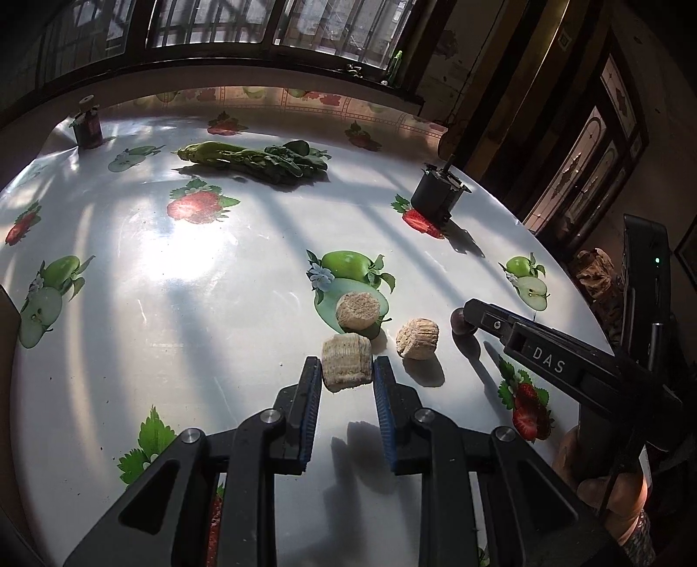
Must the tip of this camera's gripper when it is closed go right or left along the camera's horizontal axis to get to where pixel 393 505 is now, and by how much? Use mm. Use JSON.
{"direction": "right", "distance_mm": 26}

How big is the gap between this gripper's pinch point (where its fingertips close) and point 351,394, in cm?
3.4

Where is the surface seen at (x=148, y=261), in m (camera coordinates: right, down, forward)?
(-0.152, -0.025, 0.162)

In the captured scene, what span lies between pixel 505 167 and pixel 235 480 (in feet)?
4.660

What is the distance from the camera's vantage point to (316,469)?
11.7cm

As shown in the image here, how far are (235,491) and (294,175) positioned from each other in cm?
31.7

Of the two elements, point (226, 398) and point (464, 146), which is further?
point (464, 146)

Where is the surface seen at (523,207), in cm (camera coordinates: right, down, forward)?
(159.3, -77.6, 194.9)

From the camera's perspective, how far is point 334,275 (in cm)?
21.2

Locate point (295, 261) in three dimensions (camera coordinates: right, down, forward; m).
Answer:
(-0.041, -0.025, 0.207)

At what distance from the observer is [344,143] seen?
43.2cm

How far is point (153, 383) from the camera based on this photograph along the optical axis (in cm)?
11.5

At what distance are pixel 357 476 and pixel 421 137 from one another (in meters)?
0.613

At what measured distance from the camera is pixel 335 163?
36.1 centimetres

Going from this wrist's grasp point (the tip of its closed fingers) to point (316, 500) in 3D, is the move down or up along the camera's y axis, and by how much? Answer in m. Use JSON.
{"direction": "down", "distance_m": 0.070}

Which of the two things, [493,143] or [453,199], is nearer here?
[453,199]

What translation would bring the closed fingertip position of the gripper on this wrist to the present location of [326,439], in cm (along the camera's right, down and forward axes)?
(-1.1, 4.4, 0.0)

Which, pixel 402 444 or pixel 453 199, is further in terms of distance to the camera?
pixel 453 199

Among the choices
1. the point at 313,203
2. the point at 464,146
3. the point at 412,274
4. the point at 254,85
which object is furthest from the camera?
the point at 464,146

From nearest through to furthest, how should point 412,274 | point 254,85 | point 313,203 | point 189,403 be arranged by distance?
point 189,403 → point 412,274 → point 313,203 → point 254,85

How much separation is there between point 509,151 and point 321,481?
1370 millimetres

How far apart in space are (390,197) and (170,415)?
0.335 metres

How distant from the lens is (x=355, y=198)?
306 millimetres

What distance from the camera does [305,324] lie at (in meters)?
0.174

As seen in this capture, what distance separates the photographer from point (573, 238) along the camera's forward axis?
2.668 metres

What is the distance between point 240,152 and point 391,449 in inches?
12.64

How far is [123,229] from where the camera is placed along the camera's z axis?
17.1cm
